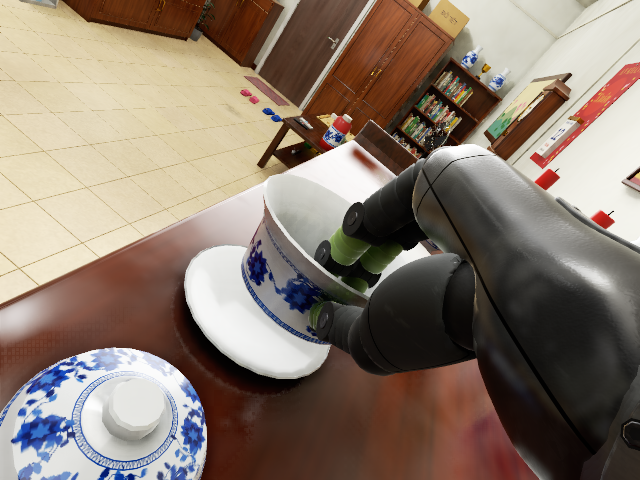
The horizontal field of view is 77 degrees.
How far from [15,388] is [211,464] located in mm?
88

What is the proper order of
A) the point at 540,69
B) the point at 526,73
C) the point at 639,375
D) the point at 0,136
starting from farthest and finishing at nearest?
the point at 526,73 → the point at 540,69 → the point at 0,136 → the point at 639,375

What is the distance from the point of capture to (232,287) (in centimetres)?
27.7

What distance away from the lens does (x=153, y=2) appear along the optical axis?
4067mm

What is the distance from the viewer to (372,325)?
116 mm

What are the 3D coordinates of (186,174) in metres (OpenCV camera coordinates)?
(-0.932, -0.457, 2.786)

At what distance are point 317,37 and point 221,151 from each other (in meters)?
3.028

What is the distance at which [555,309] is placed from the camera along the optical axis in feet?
0.236

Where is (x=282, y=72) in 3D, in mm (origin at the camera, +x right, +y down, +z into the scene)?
(-542, -2421, 5767)

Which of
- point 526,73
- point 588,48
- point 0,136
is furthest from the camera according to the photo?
point 526,73

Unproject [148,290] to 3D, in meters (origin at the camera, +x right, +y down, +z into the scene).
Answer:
(-0.101, 0.030, 0.236)

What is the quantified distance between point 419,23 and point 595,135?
3.716 meters

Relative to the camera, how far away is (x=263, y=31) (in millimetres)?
5485

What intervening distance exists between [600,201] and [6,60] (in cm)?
324.2

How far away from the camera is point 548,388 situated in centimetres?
6.8

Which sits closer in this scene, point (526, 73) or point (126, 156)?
point (126, 156)

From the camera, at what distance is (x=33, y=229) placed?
1738mm

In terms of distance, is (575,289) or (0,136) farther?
(0,136)

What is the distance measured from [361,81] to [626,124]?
399.8cm

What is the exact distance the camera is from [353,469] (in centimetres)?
23.1

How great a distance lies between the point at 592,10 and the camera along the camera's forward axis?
3992mm

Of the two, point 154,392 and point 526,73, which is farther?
point 526,73

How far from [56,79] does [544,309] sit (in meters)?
3.347
